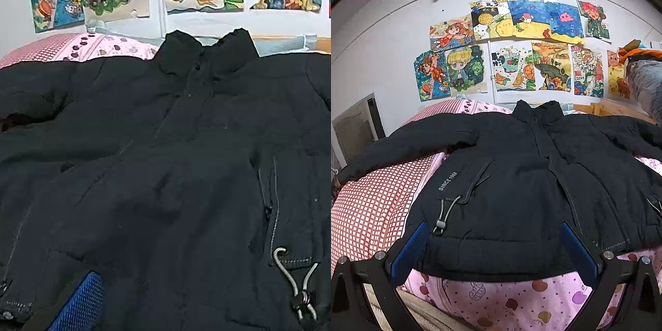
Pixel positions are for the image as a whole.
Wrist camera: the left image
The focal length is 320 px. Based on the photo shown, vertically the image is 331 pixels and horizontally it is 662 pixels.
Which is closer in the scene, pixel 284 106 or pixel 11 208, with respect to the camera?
pixel 11 208

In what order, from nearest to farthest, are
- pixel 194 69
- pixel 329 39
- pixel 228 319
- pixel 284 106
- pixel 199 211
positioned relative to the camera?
pixel 228 319 < pixel 199 211 < pixel 284 106 < pixel 194 69 < pixel 329 39

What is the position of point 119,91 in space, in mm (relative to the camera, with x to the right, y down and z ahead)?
(-92, -141, 599)

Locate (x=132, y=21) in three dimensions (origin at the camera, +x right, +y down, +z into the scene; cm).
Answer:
(-13.3, -50.2, 104.1)

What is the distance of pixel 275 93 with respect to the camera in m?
0.488

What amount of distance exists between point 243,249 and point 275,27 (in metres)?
0.927

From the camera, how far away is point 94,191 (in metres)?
0.230

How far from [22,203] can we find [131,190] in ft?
0.338

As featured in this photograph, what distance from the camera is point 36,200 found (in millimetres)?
252

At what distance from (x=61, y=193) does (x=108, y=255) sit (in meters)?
0.079

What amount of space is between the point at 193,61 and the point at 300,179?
47.0 cm

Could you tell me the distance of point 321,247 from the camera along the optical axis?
0.196m

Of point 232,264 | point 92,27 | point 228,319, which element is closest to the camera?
point 228,319

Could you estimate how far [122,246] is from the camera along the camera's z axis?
0.652ft

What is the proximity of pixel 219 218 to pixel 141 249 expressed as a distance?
6.7cm

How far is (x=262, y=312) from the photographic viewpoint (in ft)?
0.549

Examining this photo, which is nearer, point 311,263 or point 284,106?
point 311,263

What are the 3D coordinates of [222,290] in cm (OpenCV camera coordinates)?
(3.4, 7.8, 18.6)

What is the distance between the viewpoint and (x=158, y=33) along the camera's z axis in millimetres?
1044

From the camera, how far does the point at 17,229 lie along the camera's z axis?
0.230 meters

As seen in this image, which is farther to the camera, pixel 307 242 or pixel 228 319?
pixel 307 242

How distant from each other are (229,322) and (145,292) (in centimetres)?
5.5

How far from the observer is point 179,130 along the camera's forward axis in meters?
0.494
